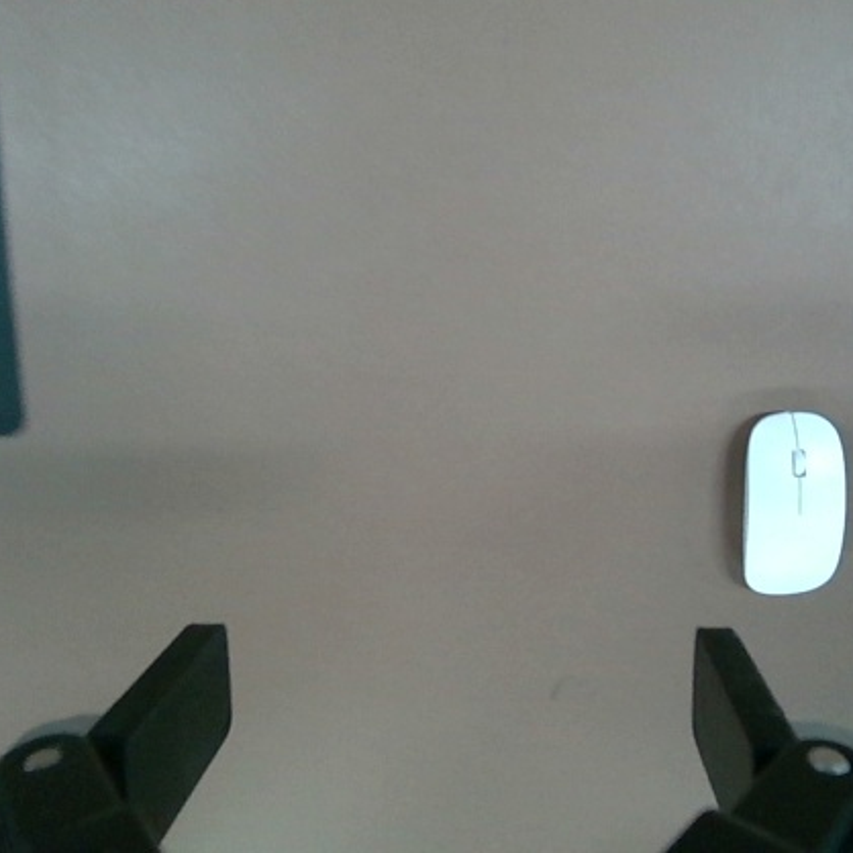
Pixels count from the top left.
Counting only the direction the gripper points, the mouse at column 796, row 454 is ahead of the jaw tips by 283 mm.
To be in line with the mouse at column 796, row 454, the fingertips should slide 172 mm right.
